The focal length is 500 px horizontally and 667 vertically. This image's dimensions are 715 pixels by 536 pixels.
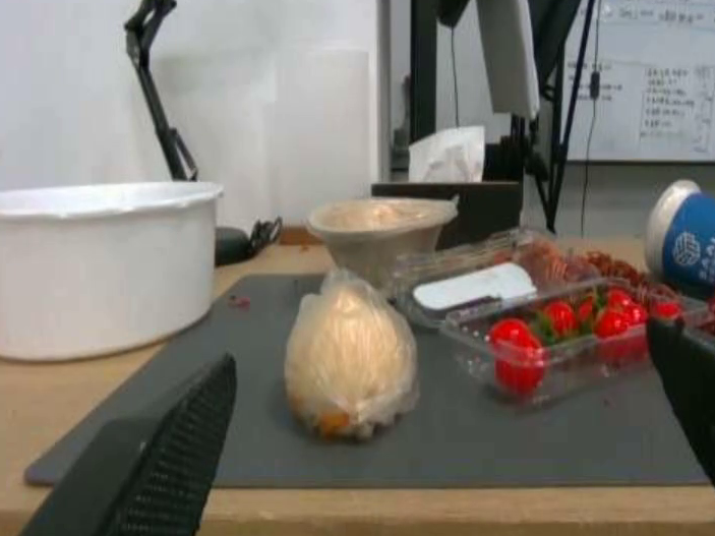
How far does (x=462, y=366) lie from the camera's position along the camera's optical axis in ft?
1.148

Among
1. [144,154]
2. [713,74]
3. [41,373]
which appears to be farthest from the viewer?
[713,74]

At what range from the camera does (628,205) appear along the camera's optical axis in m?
2.720

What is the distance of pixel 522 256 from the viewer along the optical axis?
0.504 m

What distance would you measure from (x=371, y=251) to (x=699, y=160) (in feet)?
8.806

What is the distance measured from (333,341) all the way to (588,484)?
5.78 inches

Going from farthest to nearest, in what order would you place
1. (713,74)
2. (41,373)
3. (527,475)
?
(713,74) > (41,373) > (527,475)

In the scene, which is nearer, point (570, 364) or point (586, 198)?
point (570, 364)

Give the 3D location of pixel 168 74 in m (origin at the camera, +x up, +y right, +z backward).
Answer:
(0.242, -0.315, -0.872)

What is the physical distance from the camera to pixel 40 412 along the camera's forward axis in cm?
33.3

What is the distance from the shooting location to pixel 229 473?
0.848 ft

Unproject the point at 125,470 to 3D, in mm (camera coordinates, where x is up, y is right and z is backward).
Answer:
(-24, -37, -80)

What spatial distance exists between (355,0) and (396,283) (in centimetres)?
50.7

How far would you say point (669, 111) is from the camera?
2431 millimetres

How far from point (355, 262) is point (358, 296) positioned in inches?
7.17

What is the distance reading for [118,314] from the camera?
0.408m

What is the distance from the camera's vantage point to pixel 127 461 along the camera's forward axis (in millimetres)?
82

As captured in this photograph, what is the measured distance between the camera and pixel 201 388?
10.3 cm

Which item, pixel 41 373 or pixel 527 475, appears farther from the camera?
pixel 41 373

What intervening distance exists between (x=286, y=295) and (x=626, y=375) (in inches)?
13.76

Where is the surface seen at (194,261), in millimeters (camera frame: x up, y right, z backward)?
(3, -143, -453)

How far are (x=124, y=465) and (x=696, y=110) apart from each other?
117.95 inches

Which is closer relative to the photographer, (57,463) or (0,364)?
(57,463)
